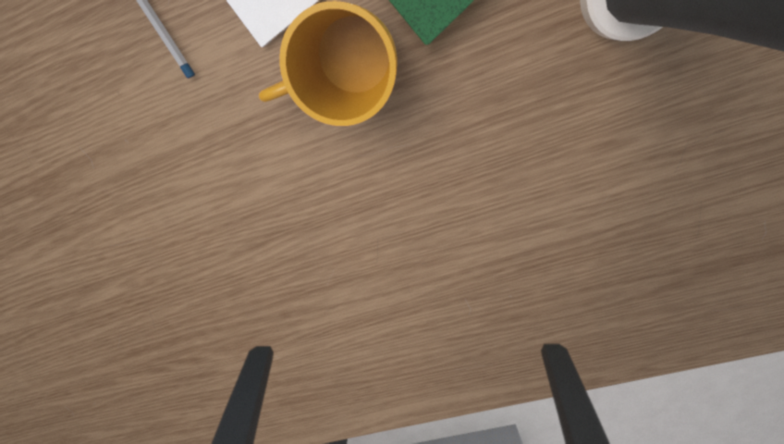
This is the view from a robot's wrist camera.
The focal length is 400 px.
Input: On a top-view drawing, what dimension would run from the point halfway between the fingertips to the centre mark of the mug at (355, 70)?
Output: 8 centimeters
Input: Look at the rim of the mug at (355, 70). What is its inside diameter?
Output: 8 centimeters
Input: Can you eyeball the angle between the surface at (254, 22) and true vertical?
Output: 90 degrees
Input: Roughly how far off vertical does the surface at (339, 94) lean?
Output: 6 degrees
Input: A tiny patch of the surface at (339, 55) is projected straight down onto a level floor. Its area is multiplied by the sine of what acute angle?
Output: 90 degrees
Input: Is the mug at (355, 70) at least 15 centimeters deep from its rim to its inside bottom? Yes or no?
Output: no
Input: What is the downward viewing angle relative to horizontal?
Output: 62 degrees
